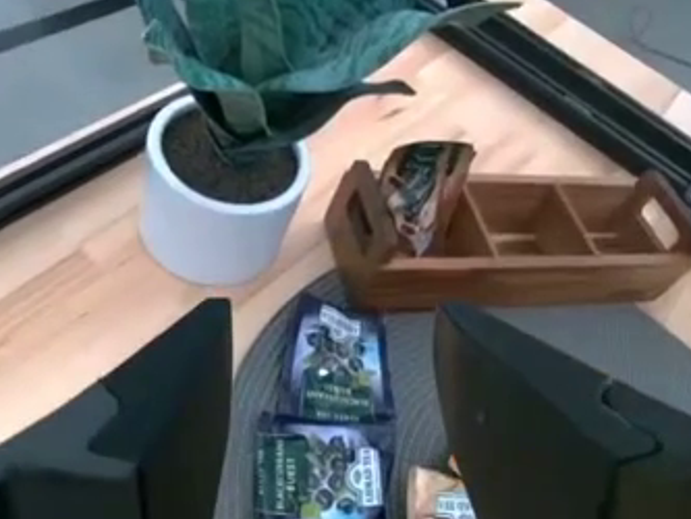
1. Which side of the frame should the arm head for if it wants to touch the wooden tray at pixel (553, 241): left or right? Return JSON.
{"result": "right"}
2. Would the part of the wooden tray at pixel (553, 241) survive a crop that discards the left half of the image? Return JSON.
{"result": "yes"}
